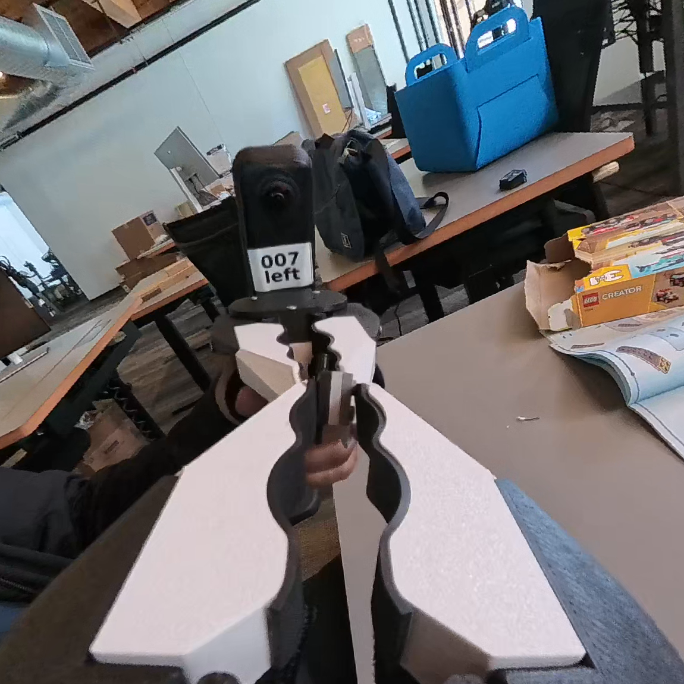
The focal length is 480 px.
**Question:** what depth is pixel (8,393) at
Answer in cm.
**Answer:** 177.9 centimeters

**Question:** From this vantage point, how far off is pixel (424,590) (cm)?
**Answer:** 6.7 centimeters

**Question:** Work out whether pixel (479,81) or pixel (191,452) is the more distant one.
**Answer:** pixel (479,81)

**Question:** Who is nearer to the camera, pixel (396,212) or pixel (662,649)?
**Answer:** pixel (662,649)

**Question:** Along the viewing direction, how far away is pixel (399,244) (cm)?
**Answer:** 120.4 centimeters

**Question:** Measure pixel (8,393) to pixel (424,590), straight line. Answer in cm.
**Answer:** 212.8 centimeters

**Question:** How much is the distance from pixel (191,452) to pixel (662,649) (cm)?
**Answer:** 38.7 centimeters

